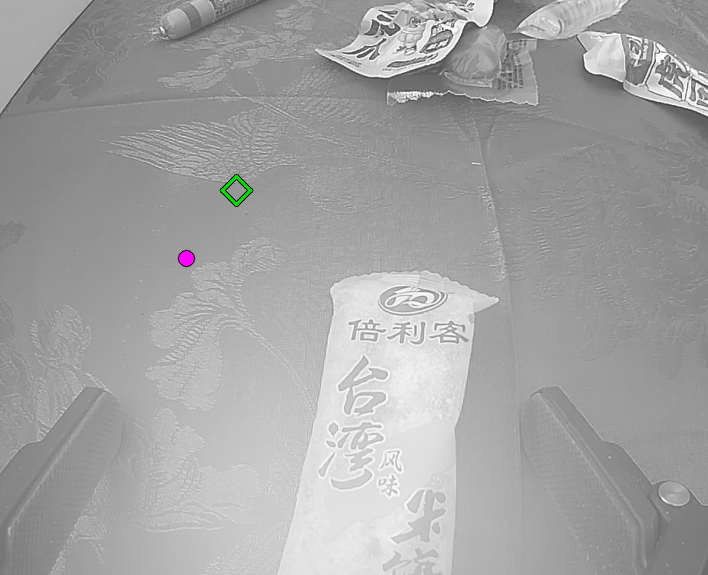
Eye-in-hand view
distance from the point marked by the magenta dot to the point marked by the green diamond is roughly 1.2 in
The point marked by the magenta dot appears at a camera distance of 5.3 in.
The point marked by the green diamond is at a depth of 5.9 in.
